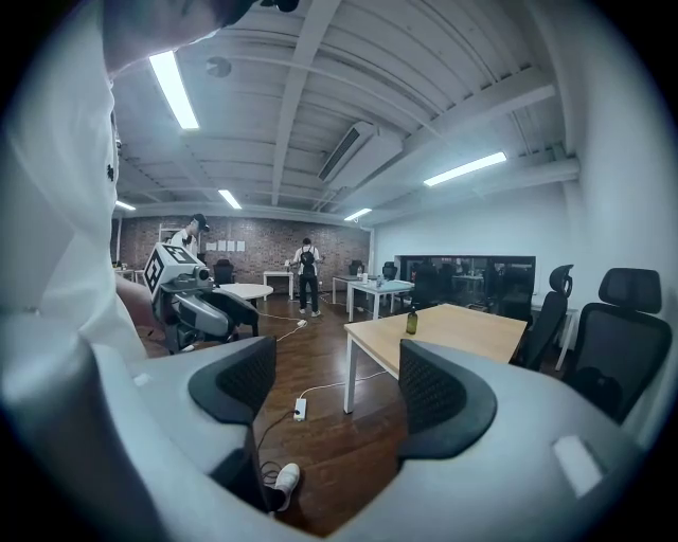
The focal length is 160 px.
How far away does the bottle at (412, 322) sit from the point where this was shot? 0.75 m
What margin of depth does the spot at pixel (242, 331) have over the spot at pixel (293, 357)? 0.38 m
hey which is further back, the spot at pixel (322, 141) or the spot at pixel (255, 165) the spot at pixel (255, 165)
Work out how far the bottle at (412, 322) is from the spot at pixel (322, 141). 2.14 m
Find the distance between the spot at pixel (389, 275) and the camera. 3.73 m
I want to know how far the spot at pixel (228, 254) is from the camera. 3.34 m
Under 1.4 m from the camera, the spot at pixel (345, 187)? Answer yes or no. no
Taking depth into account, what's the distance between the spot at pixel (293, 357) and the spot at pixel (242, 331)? 0.91 m
